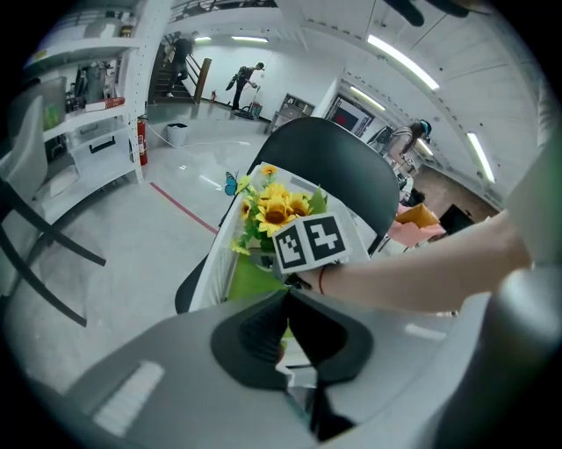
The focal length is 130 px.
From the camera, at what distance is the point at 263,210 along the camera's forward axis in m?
0.22

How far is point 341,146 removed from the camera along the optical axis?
1.030 feet

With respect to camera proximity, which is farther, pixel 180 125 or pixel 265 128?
pixel 265 128

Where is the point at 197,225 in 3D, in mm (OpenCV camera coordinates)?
(-573, 12, 769)

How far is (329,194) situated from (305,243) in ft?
0.81

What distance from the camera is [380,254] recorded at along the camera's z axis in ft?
5.11

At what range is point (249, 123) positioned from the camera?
2451mm

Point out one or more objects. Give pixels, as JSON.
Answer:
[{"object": "basket", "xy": [220, 255]}]

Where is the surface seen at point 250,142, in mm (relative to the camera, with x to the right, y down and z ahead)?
(-668, -1582, 2284)

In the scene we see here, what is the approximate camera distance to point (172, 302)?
0.45 metres

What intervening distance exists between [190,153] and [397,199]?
189.9 cm

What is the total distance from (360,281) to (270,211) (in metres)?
0.17

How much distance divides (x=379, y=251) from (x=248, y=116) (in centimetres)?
408.2

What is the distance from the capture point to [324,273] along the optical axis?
0.18m

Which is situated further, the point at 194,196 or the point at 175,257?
the point at 194,196

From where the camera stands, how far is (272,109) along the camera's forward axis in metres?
3.04

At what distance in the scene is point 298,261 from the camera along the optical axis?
162 mm

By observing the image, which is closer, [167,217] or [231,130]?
[167,217]
